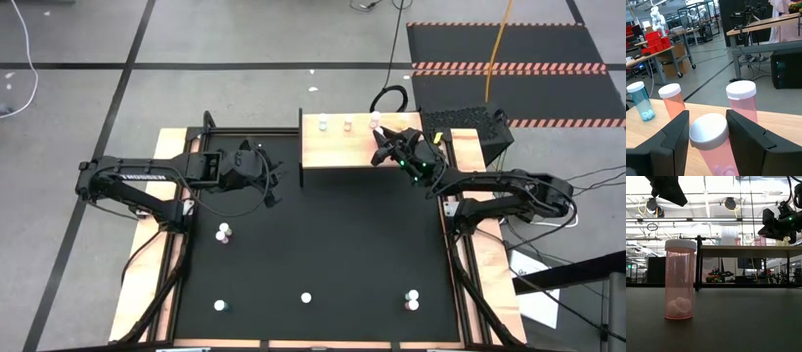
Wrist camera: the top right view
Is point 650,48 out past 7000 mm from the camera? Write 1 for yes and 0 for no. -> 0
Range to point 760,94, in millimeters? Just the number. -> 2290
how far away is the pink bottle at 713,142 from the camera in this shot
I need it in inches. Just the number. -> 3.7
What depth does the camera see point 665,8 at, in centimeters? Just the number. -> 548.7
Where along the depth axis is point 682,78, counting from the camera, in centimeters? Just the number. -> 353.7
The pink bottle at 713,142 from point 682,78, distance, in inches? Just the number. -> 138.8
